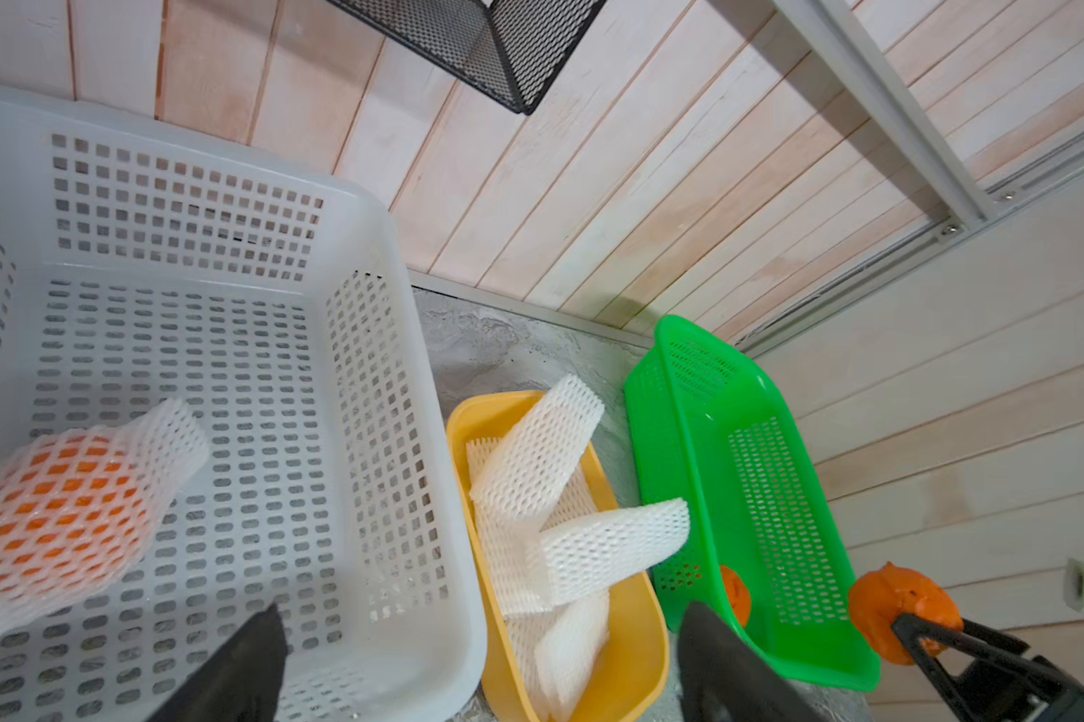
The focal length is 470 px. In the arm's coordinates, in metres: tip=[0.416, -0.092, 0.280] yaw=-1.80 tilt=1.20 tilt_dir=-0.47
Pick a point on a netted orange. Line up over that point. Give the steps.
Netted orange: pixel (50, 510)
Going straight down, the gripper lands at: (244, 709)
Error right in the picture ≈ -0.113 m
Error up in the picture ≈ 0.061 m
Picture right, in the arm's axes = (cos(yaw), sin(yaw)) = (cos(-1.80), sin(-1.80)) = (-0.227, -0.974)
Picture up, in the arm's axes = (-sin(yaw), cos(yaw)) = (0.974, -0.227)
Move = error right × picture right + error up × picture up = -0.113 × (-0.227, -0.974) + 0.061 × (0.974, -0.227) = (0.085, 0.096) m
Goal = tip + move = (0.416, -0.092) + (0.085, 0.096) = (0.501, 0.004) m
Distance to move = √(0.085² + 0.096²) = 0.128 m
Lined up already (within 0.02 m)? 0.128 ≥ 0.02, so no
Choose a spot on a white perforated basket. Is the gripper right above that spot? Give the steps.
White perforated basket: pixel (156, 133)
Going straight down, the gripper lands at: (244, 709)
Error right in the picture ≈ -0.149 m
Error up in the picture ≈ 0.265 m
Picture right, in the arm's axes = (cos(yaw), sin(yaw)) = (cos(-1.80), sin(-1.80)) = (-0.227, -0.974)
Picture up, in the arm's axes = (-sin(yaw), cos(yaw)) = (0.974, -0.227)
Move = error right × picture right + error up × picture up = -0.149 × (-0.227, -0.974) + 0.265 × (0.974, -0.227) = (0.292, 0.085) m
Goal = tip + move = (0.416, -0.092) + (0.292, 0.085) = (0.708, -0.007) m
Distance to move = √(0.292² + 0.085²) = 0.304 m
Lined up (within 0.02 m)? 0.304 ≥ 0.02, so no
